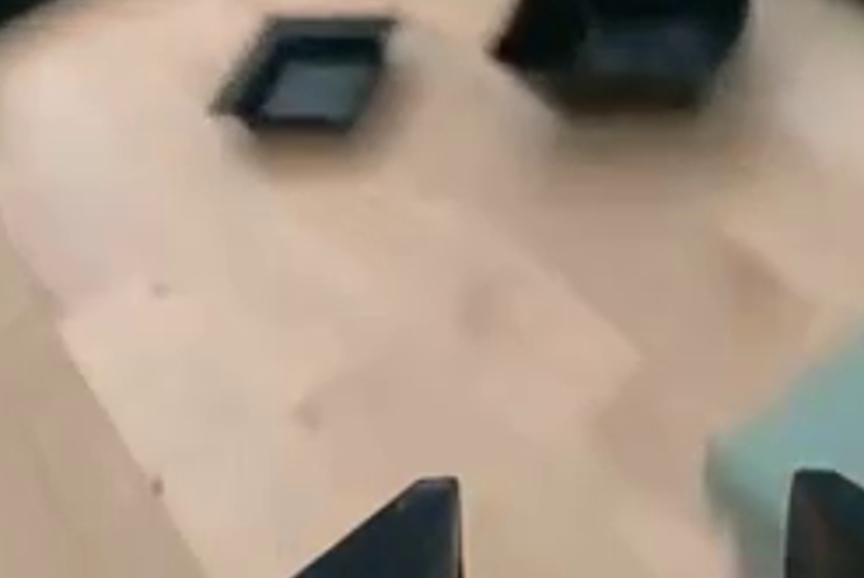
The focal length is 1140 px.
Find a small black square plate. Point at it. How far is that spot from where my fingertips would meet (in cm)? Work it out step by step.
Where the fingertips would meet: pixel (615, 520), depth ≈ 10.9 cm
Small black square plate: pixel (302, 85), depth ≈ 44.6 cm
Forward = object depth − fingertip depth = 44.6 − 10.9 = 33.7 cm
Right of the fingertips ≈ -9.0 cm
Down from the fingertips ≈ -11.3 cm
Total distance = √(forward² + right² + down²) = √(33.7² + (-9.0)² + (-11.3)²) = 36.7 cm
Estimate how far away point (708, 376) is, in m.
0.327
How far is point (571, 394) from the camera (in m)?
0.334
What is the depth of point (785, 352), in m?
0.327
